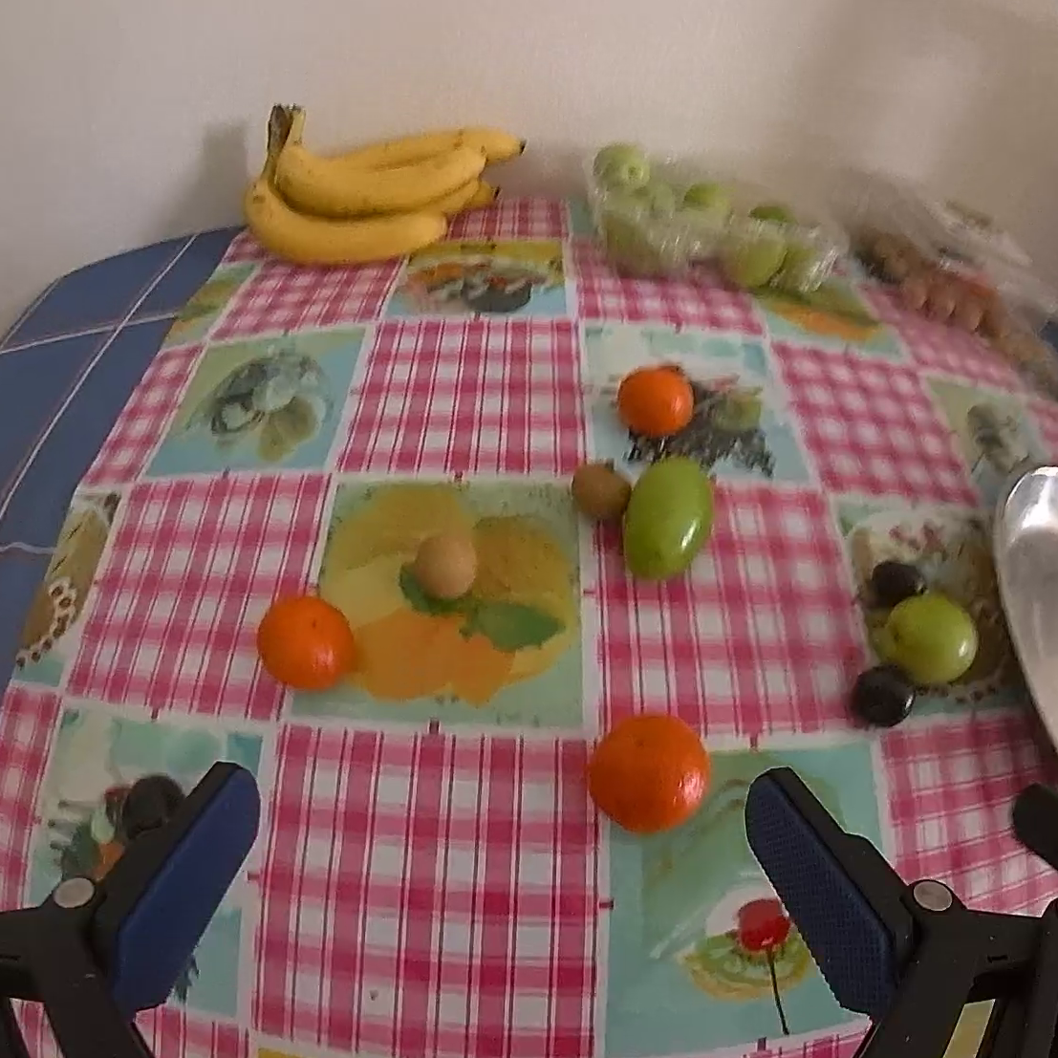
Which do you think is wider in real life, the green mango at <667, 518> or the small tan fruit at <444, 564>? The green mango
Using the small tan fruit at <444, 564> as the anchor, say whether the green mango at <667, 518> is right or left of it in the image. Right
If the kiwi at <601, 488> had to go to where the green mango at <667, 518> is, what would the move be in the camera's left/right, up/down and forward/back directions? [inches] 0.9 inches to the right, 0.6 inches down and 0.8 inches back
